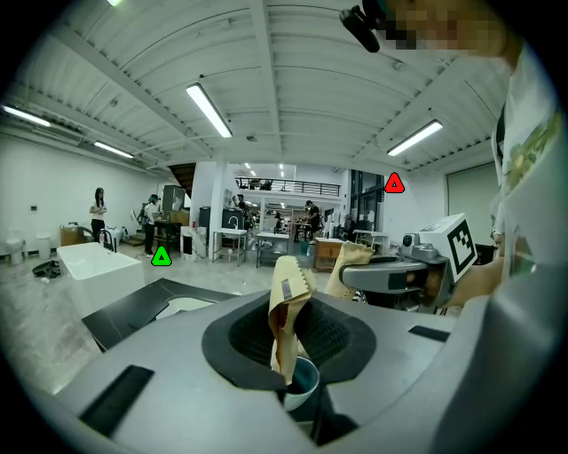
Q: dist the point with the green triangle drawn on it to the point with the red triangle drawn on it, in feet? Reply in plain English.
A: roughly 25.9 ft
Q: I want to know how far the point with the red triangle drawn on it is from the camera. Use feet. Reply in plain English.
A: It's roughly 13.8 ft from the lens.
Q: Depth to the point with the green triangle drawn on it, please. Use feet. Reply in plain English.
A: 8.7 ft, roughly.
